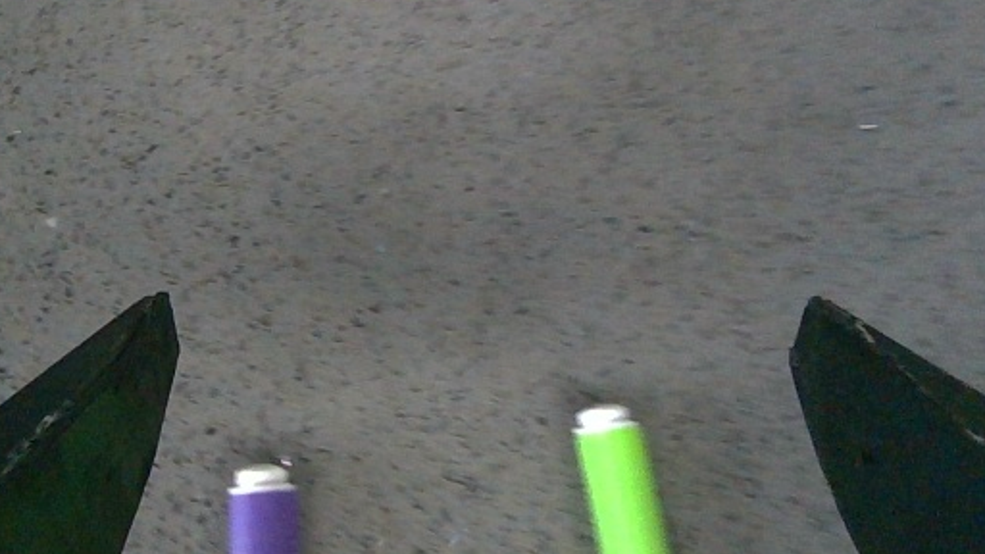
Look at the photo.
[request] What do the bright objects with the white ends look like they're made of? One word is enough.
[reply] plastic
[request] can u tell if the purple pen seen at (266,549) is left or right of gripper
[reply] The purple pen seen at (266,549)? left.
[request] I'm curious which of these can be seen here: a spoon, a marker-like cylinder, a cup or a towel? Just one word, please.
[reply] cylinder
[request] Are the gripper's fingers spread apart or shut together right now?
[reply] The gripper is open, with a wide gap between its two fingers.
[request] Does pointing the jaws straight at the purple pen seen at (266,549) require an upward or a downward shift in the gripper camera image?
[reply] Needs to go down.
